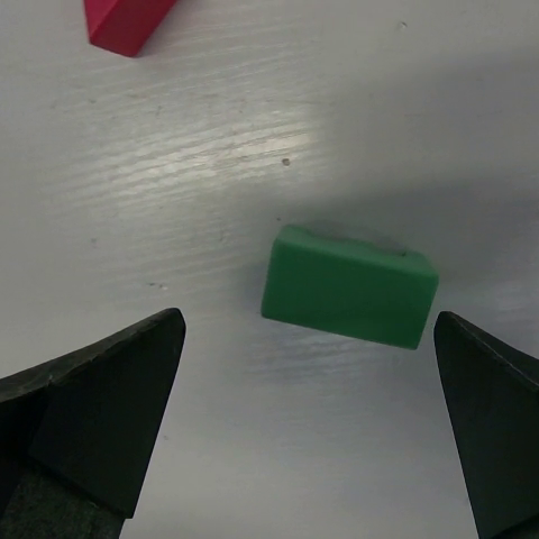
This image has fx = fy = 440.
The left-right offset of the notched green block seen at (343, 286) with respect to the end effector is 0.012 m right.
Measured left/right from the fingertips, the red block seen at (120, 25) sits 0.061 m left.
The notched green block seen at (343, 286) appears at a camera distance of 0.153 m.
